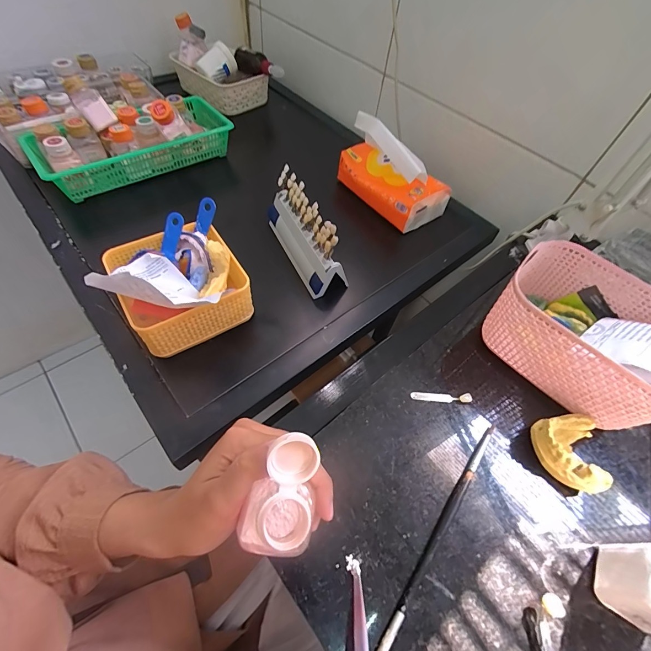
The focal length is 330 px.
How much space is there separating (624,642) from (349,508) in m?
0.204

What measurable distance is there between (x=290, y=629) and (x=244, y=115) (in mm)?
958

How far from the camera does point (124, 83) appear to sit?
686 mm

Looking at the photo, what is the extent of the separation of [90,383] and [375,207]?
1.250 m

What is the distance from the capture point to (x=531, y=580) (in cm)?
23.9

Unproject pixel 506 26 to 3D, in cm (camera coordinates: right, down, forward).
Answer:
(40.7, -67.1, 74.5)

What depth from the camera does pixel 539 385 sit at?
0.318 meters

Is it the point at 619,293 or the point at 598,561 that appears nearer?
the point at 598,561

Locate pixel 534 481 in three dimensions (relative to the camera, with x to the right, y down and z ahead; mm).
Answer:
(179, 134, 280)

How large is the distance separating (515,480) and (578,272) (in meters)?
0.223

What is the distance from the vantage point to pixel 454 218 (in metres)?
0.598

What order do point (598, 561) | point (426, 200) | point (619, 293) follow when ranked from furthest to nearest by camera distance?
1. point (426, 200)
2. point (619, 293)
3. point (598, 561)

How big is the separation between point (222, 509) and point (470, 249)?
530 mm

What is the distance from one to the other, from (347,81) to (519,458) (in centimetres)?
119.0

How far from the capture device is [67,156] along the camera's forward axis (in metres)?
0.536

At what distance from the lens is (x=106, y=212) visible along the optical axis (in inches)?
23.33

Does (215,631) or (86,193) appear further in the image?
(86,193)

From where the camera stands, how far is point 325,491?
204mm

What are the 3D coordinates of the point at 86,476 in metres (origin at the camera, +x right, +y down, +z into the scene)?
(-0.195, 0.124, 0.270)

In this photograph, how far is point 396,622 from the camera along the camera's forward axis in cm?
21.6

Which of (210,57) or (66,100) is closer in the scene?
(66,100)

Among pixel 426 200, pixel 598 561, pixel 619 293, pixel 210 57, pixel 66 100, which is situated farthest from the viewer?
pixel 210 57

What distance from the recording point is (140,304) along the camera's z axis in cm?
38.0
